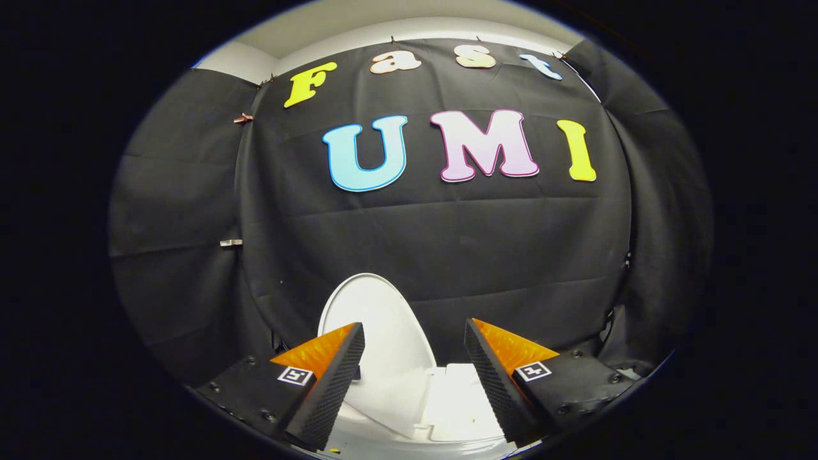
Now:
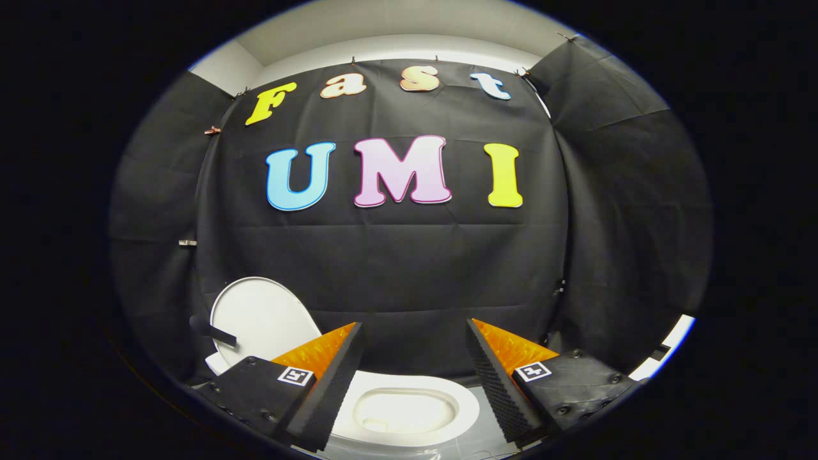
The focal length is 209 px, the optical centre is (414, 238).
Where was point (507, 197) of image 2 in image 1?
[584, 171]
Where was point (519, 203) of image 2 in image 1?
[594, 177]
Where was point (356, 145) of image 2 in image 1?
[433, 118]
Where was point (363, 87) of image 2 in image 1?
[418, 62]
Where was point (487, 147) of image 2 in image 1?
[559, 123]
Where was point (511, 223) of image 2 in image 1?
[590, 197]
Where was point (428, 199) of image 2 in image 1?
[518, 172]
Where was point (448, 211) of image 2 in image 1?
[537, 185]
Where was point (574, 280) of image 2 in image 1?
[639, 252]
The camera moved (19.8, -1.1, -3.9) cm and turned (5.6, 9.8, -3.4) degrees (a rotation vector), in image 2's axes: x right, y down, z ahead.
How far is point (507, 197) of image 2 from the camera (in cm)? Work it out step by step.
In image 1: (584, 171)
Lens distortion: too large to triangulate
Depth ≈ 74.3 cm
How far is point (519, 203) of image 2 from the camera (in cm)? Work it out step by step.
In image 1: (594, 177)
Lens distortion: too large to triangulate
Depth ≈ 74.6 cm
